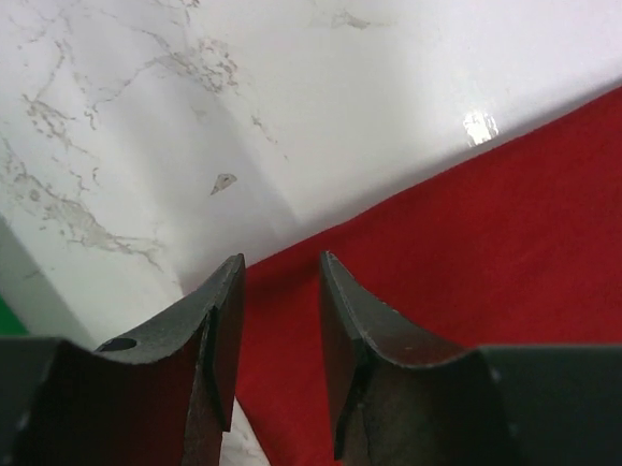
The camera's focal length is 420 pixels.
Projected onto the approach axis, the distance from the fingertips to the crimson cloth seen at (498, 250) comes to 13 mm.
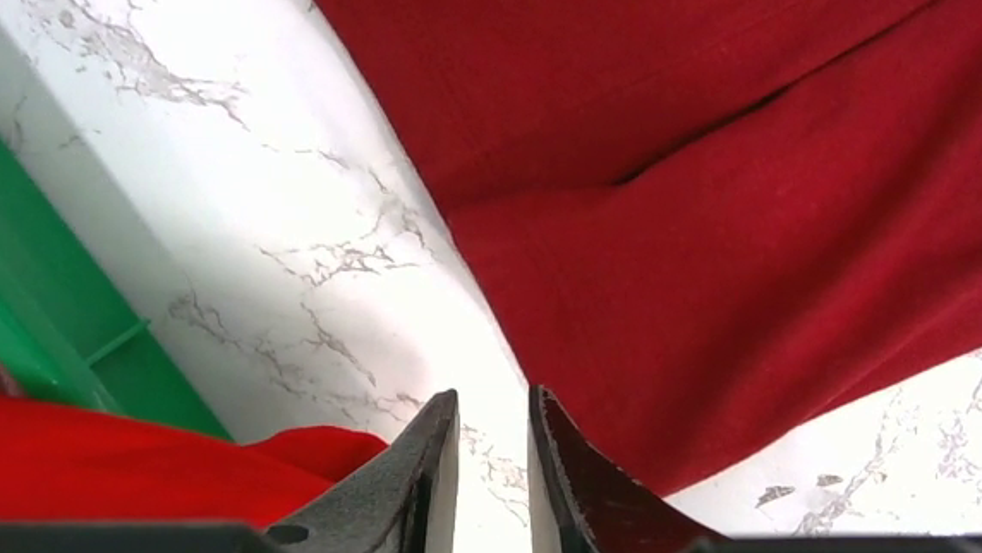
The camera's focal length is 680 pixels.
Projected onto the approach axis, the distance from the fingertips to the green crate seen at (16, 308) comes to 26 mm.
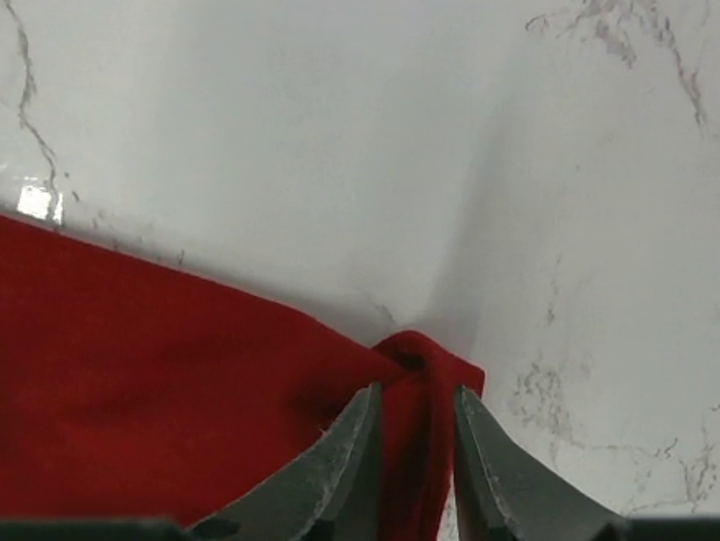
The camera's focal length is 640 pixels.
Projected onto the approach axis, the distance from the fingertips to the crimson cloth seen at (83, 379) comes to 18 mm.
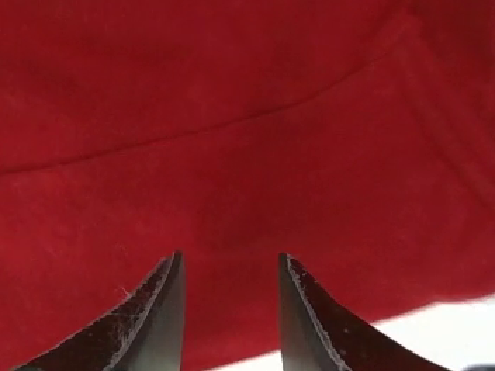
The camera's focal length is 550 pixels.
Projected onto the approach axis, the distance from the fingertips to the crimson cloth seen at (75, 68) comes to 49 mm.
